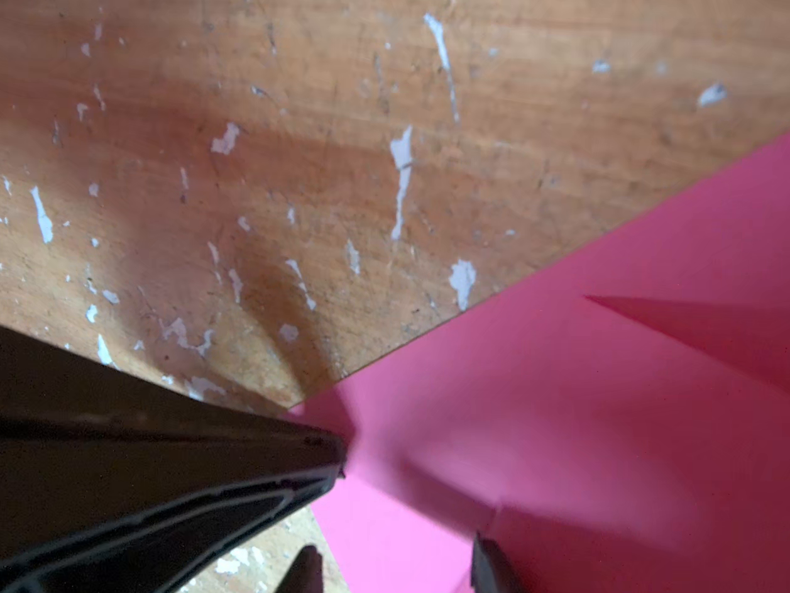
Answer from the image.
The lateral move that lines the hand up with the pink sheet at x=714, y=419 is 5.5 cm to the right.
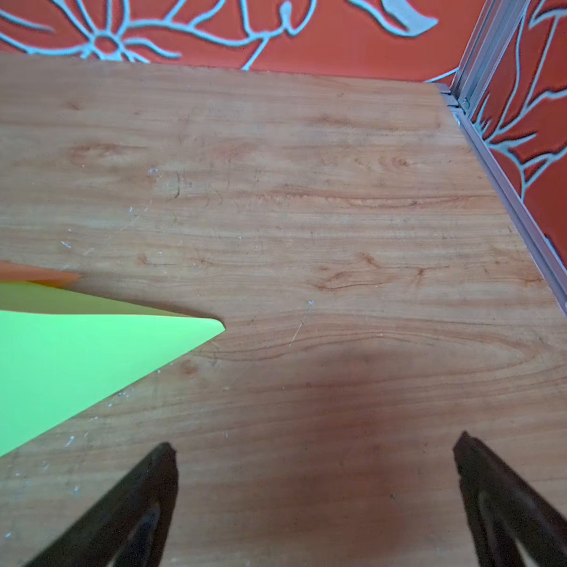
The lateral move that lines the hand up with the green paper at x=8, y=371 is 13.7 cm to the left.
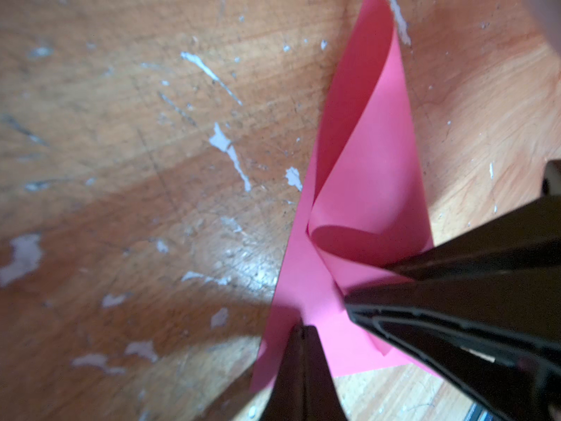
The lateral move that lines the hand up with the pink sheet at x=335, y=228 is 1.5 cm to the right.
